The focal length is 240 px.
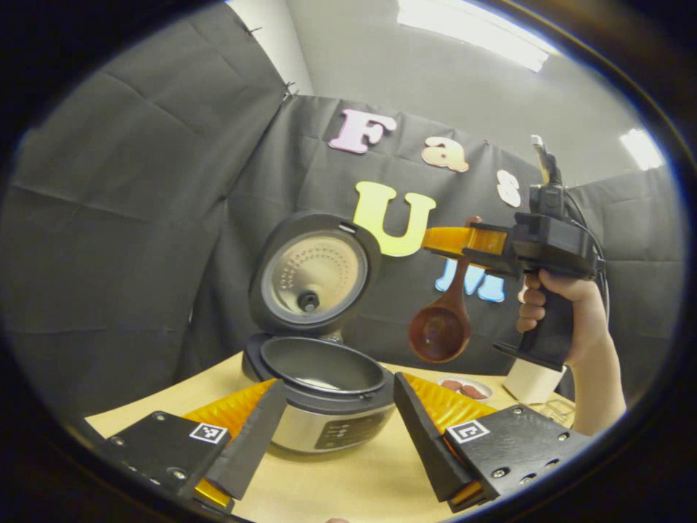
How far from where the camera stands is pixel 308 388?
0.234m

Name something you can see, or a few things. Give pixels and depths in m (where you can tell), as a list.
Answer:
- pale upright container (531, 379)
- wooden spoon (442, 319)
- small plate (466, 388): 0.568 m
- table (339, 479)
- open rice cooker (324, 392): 0.235 m
- raised lid (314, 272): 0.426 m

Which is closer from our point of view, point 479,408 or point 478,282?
point 479,408

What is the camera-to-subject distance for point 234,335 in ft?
2.571

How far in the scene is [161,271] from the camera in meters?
0.548

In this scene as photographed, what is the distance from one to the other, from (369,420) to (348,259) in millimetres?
321

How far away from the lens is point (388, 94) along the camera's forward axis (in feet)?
6.449

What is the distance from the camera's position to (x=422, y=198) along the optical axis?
3.139 feet

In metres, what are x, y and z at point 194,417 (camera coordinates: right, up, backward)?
(-0.073, -0.085, -0.067)

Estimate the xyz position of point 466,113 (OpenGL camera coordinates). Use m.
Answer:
(1.258, 1.759, -1.717)

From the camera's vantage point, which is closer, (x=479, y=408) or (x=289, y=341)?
(x=479, y=408)

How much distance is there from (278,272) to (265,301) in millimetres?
61

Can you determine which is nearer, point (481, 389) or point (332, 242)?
point (332, 242)

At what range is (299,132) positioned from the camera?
3.179 ft

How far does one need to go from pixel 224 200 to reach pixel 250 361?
77.8 cm

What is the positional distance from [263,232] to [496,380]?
119.5cm

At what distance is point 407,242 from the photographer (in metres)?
0.920

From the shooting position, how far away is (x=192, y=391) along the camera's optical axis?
0.975ft
